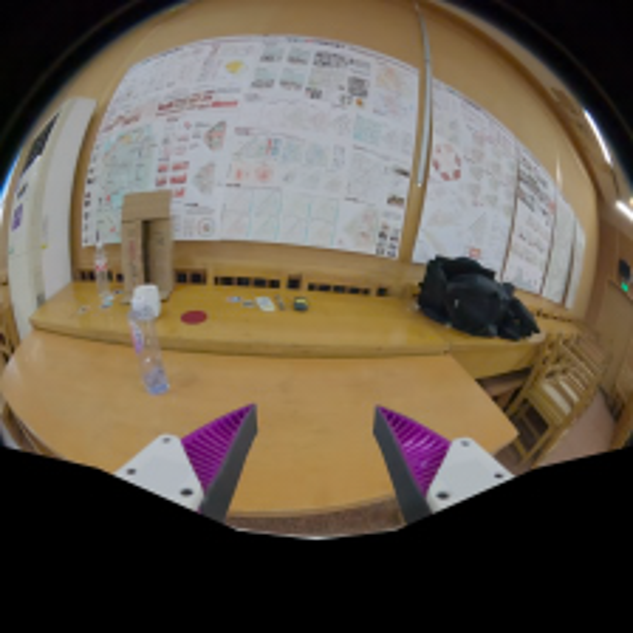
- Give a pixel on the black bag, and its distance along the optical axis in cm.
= (x=473, y=298), 87.8 cm
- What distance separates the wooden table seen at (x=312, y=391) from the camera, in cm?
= 59.5
